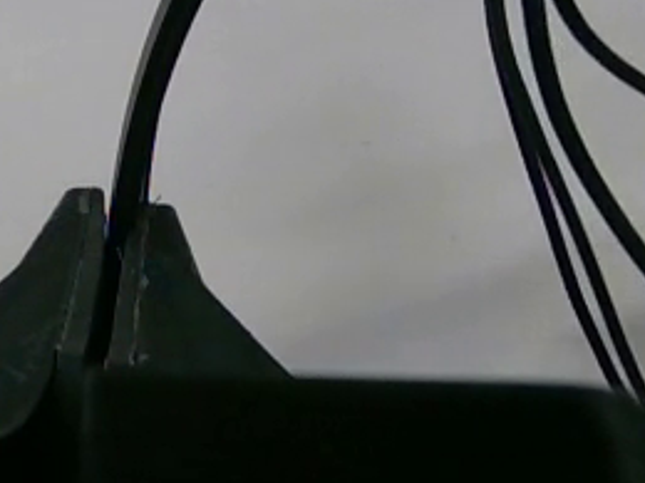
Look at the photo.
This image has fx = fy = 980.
The range from the camera to point (633,147) is 54.5 centimetres.
The range from the camera to point (177,239) is 12.5 centimetres.
The range from the camera to point (497,286) is 50.0 centimetres.
The range from the camera to point (120,330) is 9.5 centimetres.
The range from the camera to point (289,26) is 51.3 centimetres.
The range from the camera to point (239,357) is 8.8 centimetres.
Straight-line distance, point (177,239) to point (239,357): 4.0 centimetres.
